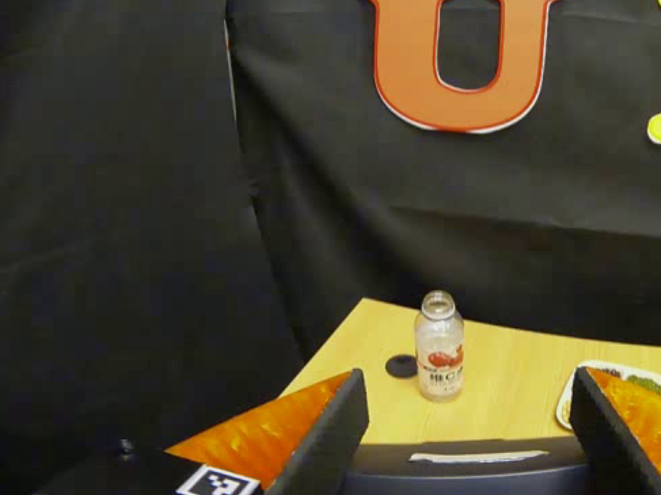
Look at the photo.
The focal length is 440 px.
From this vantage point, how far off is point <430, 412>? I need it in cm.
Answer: 52cm
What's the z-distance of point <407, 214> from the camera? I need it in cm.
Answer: 73cm
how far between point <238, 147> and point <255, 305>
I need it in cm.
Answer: 37cm
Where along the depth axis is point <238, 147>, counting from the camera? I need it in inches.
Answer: 31in
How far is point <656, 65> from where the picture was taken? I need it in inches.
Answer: 17in
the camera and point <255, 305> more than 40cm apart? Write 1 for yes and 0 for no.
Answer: 1
